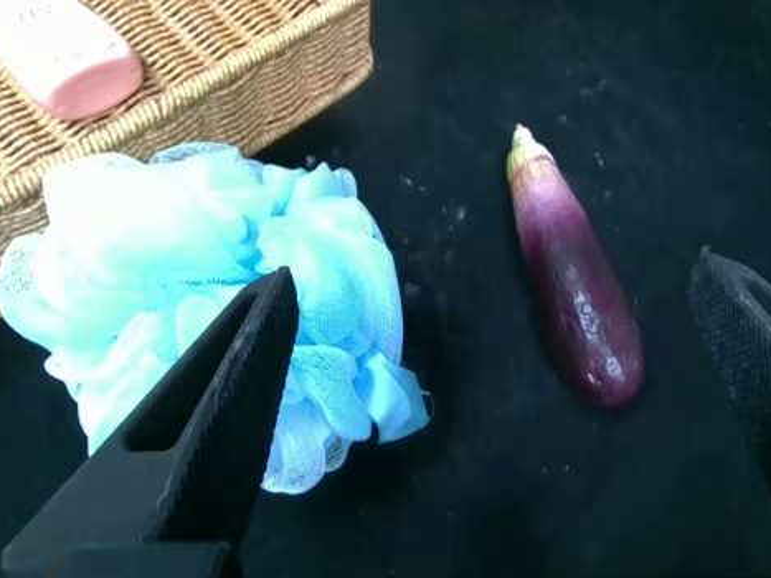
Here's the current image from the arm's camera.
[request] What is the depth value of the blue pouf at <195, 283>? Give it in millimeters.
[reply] ~166 millimeters
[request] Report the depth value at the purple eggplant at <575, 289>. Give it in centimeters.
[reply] ~26.2 centimeters
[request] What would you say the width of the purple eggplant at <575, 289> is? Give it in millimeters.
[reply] ~38 millimeters
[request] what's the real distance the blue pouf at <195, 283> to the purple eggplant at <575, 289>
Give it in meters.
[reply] ~0.170 meters
